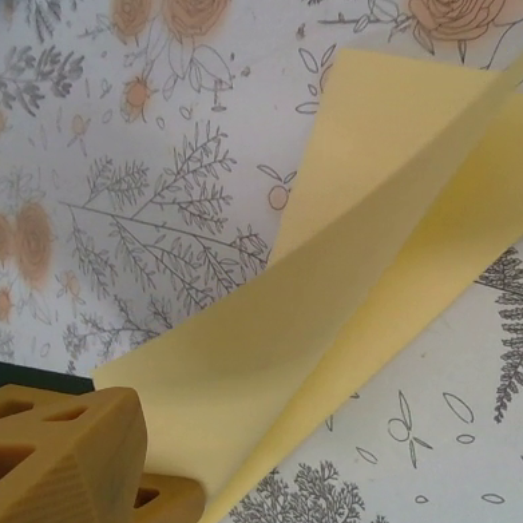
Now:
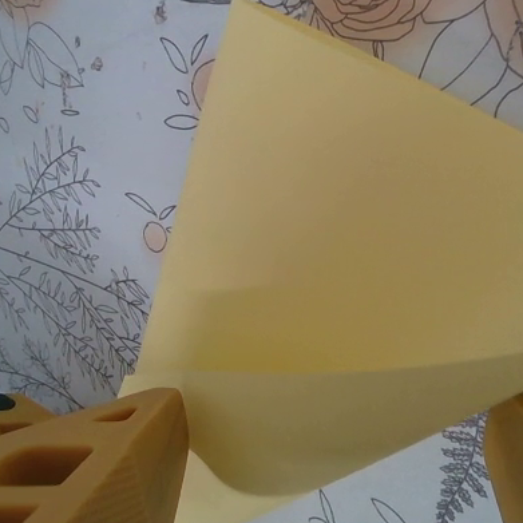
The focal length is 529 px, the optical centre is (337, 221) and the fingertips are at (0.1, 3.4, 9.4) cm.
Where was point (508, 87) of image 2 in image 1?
out of view
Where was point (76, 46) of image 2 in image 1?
[231, 59]
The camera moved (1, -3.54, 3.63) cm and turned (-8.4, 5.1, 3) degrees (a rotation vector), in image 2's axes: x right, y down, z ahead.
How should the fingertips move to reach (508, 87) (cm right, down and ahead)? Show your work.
Match in image 1: out of view, so can't triangulate
Estimated depth ≈ 8.2 cm
Right of the camera = (x - centre x) * depth / focal length = (508 - 337) * 8.2 / 529 = 2.7 cm
Down from the camera = (y - centre y) * depth / focal length = (87 - 221) * 8.2 / 529 = -2.1 cm
Offset = (right, down, depth) - fingertips = (2.7, -2.1, 8.2) - (0.1, 3.4, 9.4) = (2.6, -5.5, -1.2) cm
If I closed now, would that point be between the fingertips? no
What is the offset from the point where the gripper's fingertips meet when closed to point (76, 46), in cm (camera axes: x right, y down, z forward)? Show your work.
Match in image 1: (231, 59)
Lens distortion: small
Without the rotation = (231, 59) rotated by (8.4, -5.1, -3) degrees = (162, -28)
Parallax in x = 162 - 76 = 86 px
Pixels from centre = 162 - 337 = -175 px
Depth = (focal length * move right - pixels from centre * move ahead) / parallax = (529 * 1 - (-175) * 3.63) / 86 = (529 - (-635.25)) / 86 = 1164.25 / 86 = 13.5 cm
Right of the camera = (x - centre x) * depth / focal length = (76 - 337) * 13.5 / 529 = -6.7 cm
Down from the camera = (y - centre y) * depth / focal length = (46 - 221) * 13.5 / 529 = -4.5 cm
Offset = (right, down, depth) - fingertips = (-6.7, -4.5, 13.5) - (0.1, 3.4, 9.4) = (-6.8, -7.9, 4.1) cm
If I closed now, would that point be between the fingertips? no
